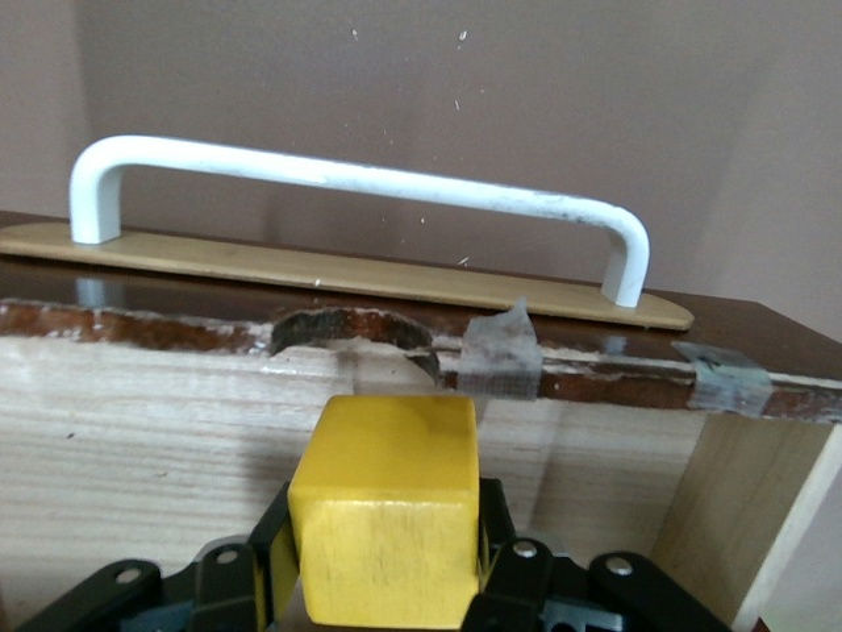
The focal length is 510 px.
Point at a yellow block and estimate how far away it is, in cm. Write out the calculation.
Location: (386, 508)
Opposite edges: (288, 512), (478, 512)
Apparent size = 478 − 288 = 190 px
Real size ≈ 4.7 cm
Depth = focal length × real size ÷ apparent size = 510 × 4.7 ÷ 190 = 12.6 cm
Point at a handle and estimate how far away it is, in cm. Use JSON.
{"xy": [355, 178], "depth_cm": 13.0}
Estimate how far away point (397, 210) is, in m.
0.29
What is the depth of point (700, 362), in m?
0.12
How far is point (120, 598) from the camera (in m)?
0.10
